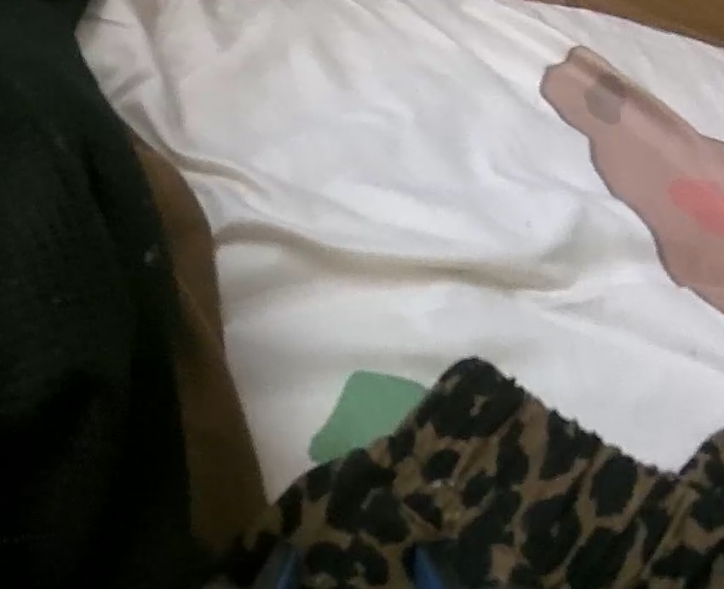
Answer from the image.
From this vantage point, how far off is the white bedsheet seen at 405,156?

That's 0.252 m.

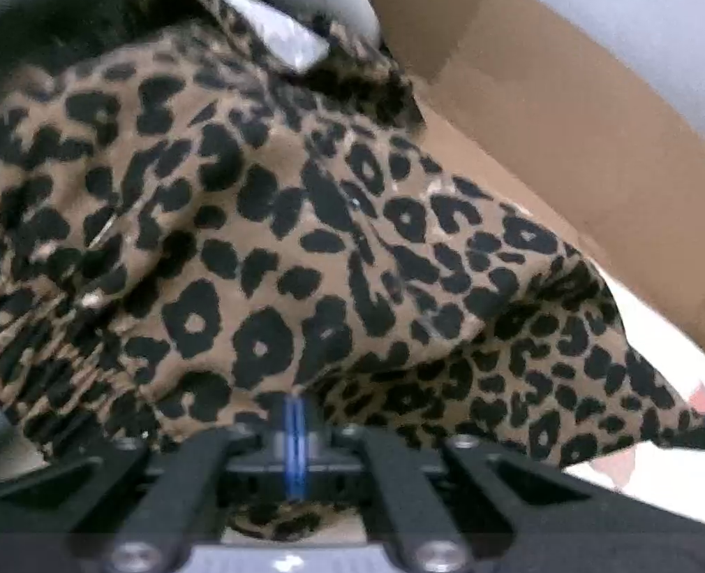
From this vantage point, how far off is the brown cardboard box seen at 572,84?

That's 0.591 m.

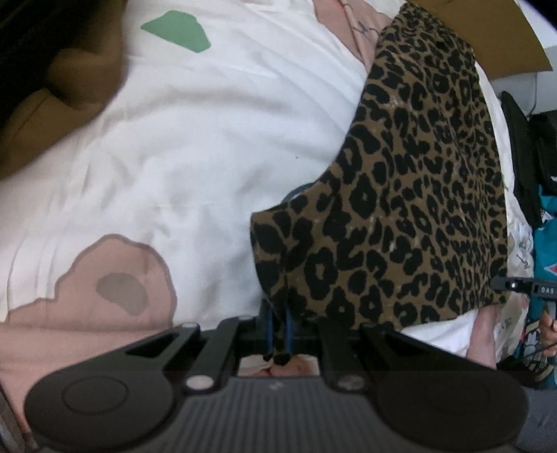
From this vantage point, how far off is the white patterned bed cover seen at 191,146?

That's 0.130 m.

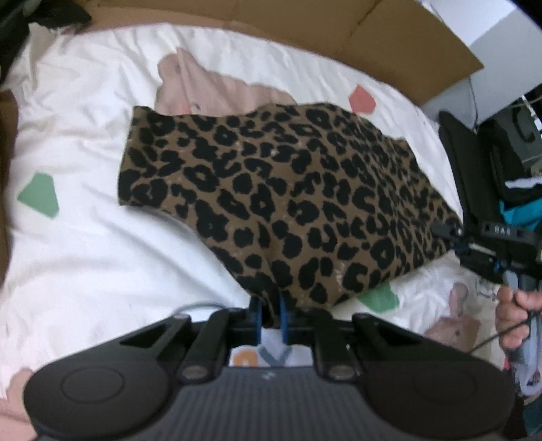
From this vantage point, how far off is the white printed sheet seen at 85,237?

That's 0.152 m.

